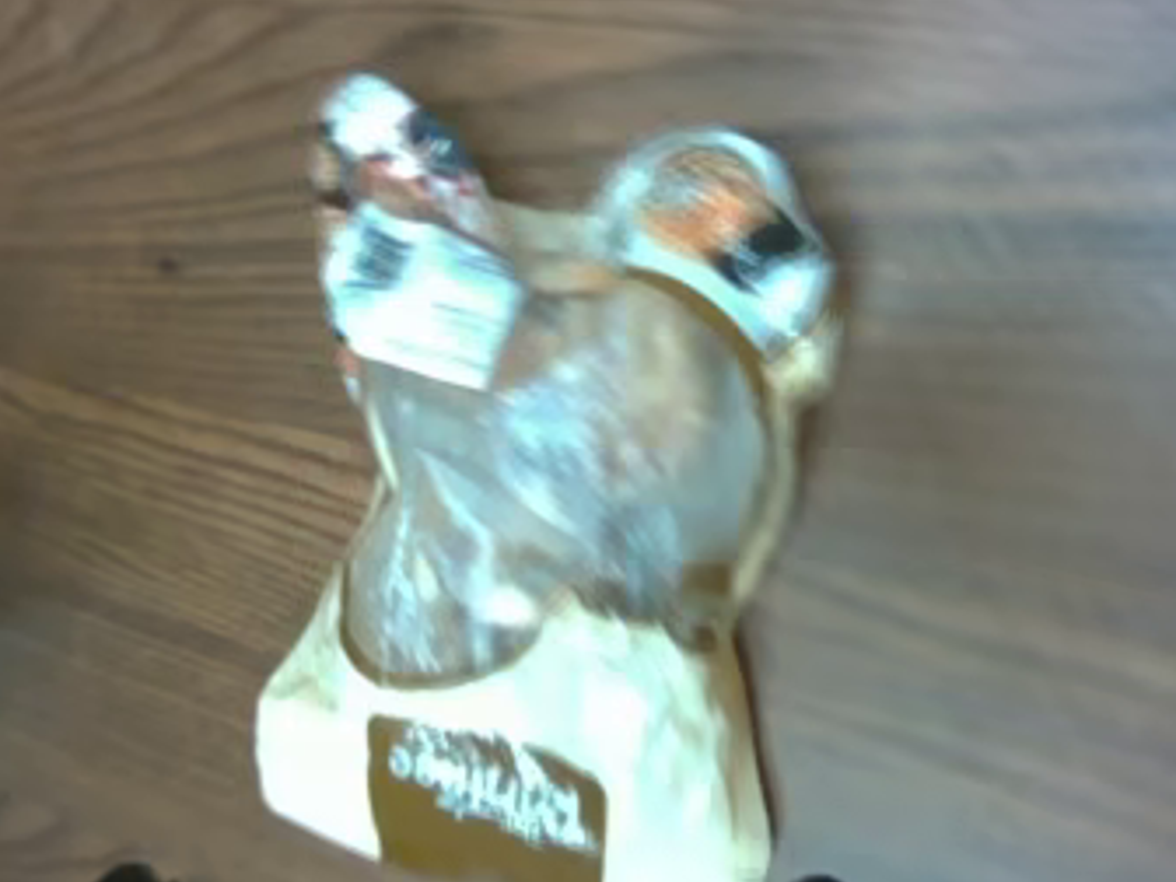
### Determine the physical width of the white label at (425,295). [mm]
35 millimetres

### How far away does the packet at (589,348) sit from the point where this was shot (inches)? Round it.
11 inches

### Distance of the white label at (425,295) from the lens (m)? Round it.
0.27 metres

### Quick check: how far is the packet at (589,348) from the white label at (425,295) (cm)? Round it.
4 centimetres

